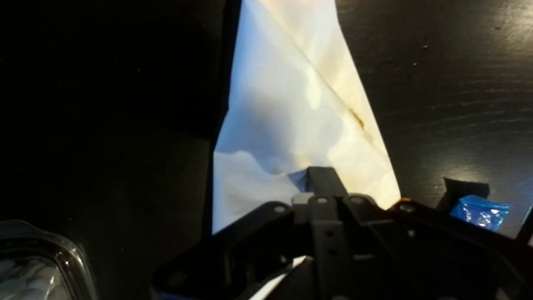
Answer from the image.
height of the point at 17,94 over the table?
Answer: 0.0in
